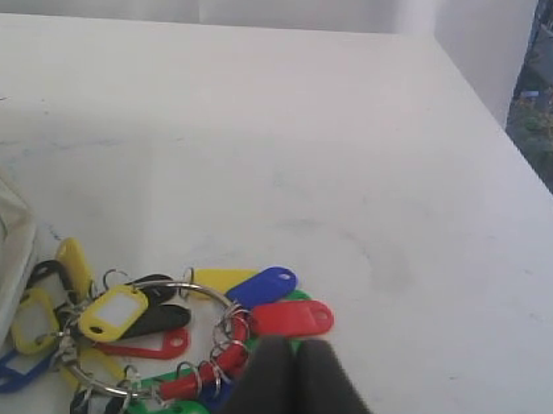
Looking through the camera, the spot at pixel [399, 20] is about 0.86 m away.
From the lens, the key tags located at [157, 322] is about 0.34 m away.
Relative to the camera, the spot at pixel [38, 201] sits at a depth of 0.44 m.
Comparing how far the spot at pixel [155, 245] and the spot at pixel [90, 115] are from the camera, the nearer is the spot at pixel [155, 245].
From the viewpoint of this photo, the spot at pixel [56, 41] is 0.68 m away.
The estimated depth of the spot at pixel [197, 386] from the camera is 0.30 m.
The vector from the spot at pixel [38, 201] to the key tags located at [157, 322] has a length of 0.15 m.
